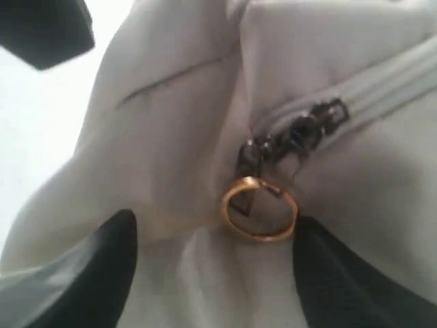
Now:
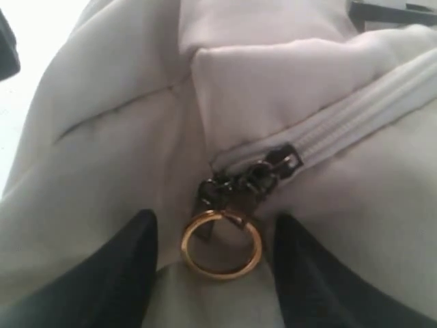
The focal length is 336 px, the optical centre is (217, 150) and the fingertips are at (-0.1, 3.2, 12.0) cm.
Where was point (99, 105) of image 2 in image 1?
[154, 75]
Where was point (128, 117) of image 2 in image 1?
[178, 90]
